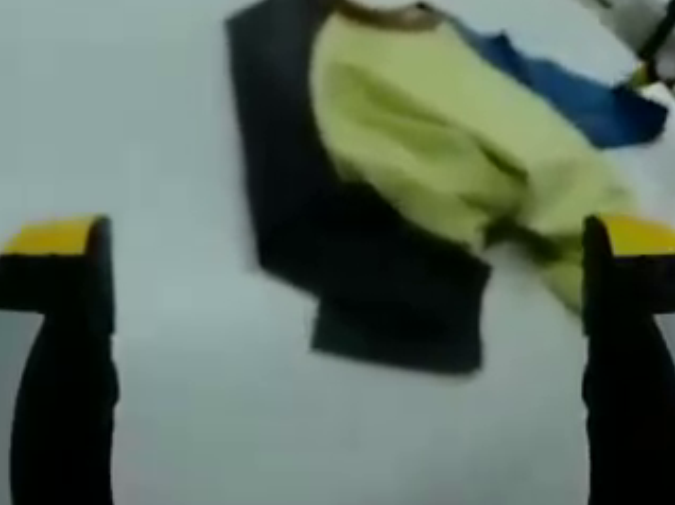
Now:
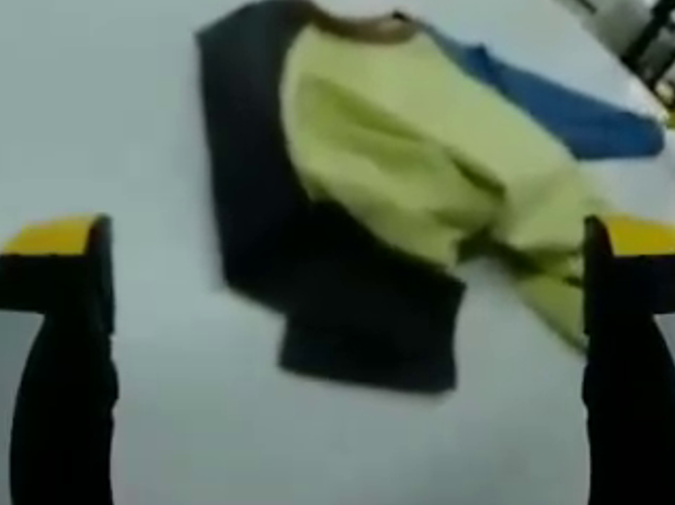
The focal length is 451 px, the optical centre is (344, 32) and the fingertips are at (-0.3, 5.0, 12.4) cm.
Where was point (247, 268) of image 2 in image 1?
[279, 249]
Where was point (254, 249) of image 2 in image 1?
[285, 231]
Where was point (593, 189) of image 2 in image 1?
[612, 178]
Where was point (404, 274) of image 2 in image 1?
[433, 256]
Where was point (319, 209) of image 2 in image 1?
[350, 191]
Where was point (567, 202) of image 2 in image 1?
[588, 190]
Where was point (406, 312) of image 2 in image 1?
[439, 290]
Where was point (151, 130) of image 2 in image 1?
[182, 115]
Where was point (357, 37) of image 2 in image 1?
[382, 25]
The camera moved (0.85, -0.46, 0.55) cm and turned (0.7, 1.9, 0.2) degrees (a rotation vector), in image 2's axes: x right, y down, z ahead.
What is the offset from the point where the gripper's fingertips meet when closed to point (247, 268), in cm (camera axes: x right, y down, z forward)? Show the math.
Same point in image 1: (279, 249)
Lens distortion: too large to triangulate
Depth ≈ 17.9 cm
Right of the camera ≈ -4.4 cm
Down from the camera ≈ 10.6 cm
Offset = (right, down, depth) − fingertips = (-4.4, 10.6, 17.9) − (-0.3, 5.0, 12.4) = (-4.1, 5.6, 5.5) cm
Between the fingers? no
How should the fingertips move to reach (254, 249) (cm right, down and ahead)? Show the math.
Same point in image 1: (285, 231)
Lens distortion: too large to triangulate
Depth ≈ 18.2 cm
Right of the camera ≈ -4.0 cm
Down from the camera ≈ 9.7 cm
Offset = (right, down, depth) − fingertips = (-4.0, 9.7, 18.2) − (-0.3, 5.0, 12.4) = (-3.7, 4.7, 5.8) cm
Between the fingers? no
